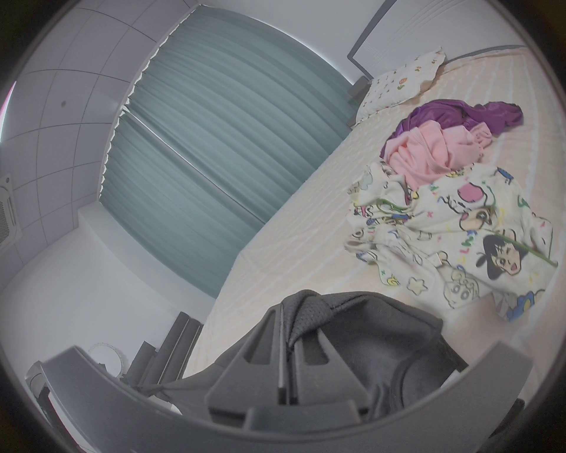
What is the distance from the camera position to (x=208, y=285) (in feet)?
6.97

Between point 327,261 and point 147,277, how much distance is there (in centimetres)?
251.1

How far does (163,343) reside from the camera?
1.27 meters

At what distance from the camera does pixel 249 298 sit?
537mm

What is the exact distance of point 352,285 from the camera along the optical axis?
0.768 feet

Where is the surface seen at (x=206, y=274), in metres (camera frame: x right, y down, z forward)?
(-1.108, 0.683, 2.034)

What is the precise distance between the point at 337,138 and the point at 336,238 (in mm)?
1381

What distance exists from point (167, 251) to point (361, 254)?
8.108 feet

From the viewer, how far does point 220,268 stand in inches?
78.39

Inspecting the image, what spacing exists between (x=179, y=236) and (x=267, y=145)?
1.58m

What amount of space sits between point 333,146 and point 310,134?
25.3 cm

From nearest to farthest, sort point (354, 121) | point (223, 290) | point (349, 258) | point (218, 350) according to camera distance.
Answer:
point (349, 258) < point (218, 350) < point (223, 290) < point (354, 121)

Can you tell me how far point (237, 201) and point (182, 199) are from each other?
2.331 feet

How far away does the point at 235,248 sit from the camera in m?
1.84

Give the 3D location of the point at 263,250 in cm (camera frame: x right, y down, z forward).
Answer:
(-10.3, 12.6, 82.5)

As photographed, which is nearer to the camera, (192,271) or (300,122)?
(300,122)

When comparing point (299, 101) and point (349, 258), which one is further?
point (299, 101)

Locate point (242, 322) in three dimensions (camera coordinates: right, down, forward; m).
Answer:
(-0.135, 0.316, 0.450)

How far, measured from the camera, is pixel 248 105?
120.3cm

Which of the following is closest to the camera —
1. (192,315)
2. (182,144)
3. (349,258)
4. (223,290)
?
(349,258)

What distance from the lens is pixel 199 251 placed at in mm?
1880

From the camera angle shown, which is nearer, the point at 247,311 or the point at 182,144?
the point at 247,311

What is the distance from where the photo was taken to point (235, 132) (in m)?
1.31
